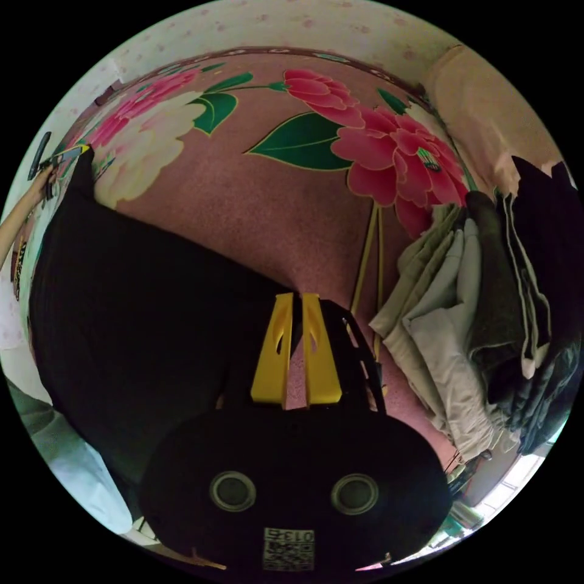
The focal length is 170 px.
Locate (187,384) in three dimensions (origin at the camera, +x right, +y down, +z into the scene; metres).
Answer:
(-0.131, 0.108, 0.169)

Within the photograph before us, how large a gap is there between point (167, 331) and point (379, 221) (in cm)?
32.4

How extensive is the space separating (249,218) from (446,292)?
0.806ft

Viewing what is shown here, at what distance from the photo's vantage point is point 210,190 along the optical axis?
0.636 ft

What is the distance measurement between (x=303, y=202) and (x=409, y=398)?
326 mm

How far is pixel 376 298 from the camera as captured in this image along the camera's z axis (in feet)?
0.678

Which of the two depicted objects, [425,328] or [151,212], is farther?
[151,212]

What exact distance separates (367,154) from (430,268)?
23.8 cm

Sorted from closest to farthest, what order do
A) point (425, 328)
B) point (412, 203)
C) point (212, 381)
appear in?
1. point (425, 328)
2. point (212, 381)
3. point (412, 203)

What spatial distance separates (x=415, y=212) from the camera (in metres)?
0.229

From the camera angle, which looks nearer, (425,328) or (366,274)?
(425,328)

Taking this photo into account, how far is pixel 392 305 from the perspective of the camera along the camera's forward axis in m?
0.169

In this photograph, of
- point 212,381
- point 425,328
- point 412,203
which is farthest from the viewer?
point 412,203

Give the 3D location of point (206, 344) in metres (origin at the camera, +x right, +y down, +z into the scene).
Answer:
(-0.101, 0.055, 0.178)

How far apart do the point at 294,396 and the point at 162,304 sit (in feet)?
0.645

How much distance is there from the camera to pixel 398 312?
16.5cm

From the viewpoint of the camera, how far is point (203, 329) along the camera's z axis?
0.179m

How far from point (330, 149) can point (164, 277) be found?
0.321m

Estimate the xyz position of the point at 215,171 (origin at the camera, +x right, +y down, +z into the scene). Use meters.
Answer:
(-0.116, -0.185, 0.197)

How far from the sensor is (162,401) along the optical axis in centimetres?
16.0

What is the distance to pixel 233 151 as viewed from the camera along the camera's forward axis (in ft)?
0.663

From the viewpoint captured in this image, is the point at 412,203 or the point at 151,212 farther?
the point at 412,203

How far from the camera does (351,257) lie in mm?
208
